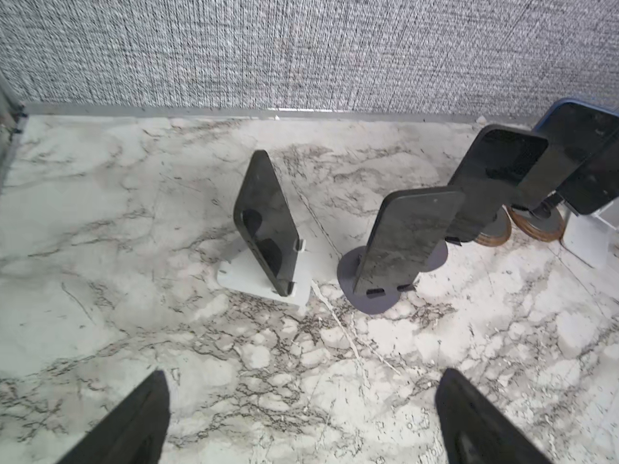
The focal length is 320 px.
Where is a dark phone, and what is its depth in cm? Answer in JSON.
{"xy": [504, 153], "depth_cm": 31.6}
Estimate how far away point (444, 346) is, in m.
0.381
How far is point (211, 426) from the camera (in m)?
0.302
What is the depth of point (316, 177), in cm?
47.8
